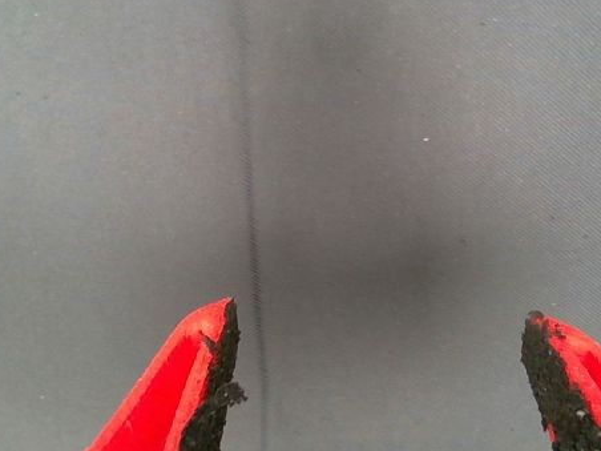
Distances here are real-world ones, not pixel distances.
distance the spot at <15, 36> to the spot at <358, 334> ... 157 mm.
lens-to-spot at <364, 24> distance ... 161 mm.
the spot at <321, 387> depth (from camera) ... 217 mm.
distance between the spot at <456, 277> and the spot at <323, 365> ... 64 mm.
